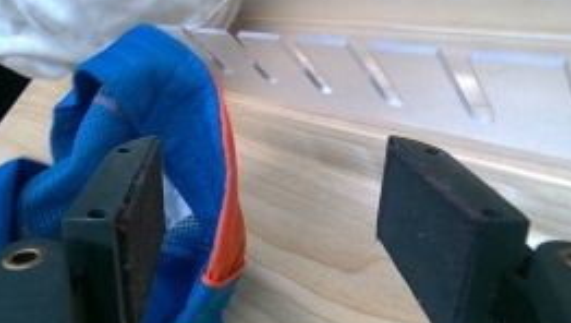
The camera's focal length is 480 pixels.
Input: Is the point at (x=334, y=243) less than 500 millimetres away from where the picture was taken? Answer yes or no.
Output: yes
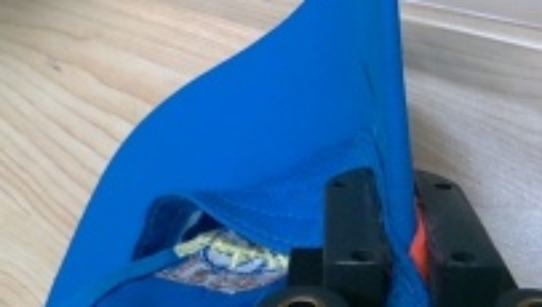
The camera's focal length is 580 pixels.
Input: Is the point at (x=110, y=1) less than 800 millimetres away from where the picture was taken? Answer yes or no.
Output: yes
